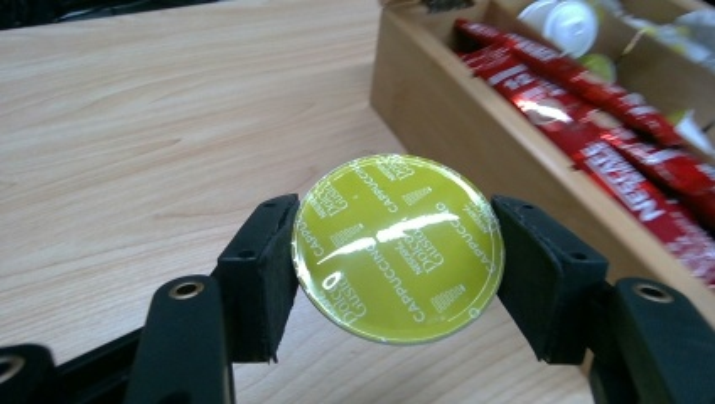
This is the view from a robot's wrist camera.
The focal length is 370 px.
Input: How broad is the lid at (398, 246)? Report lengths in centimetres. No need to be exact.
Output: Just about 5 cm.
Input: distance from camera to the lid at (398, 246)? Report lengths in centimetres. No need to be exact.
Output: Approximately 8 cm.
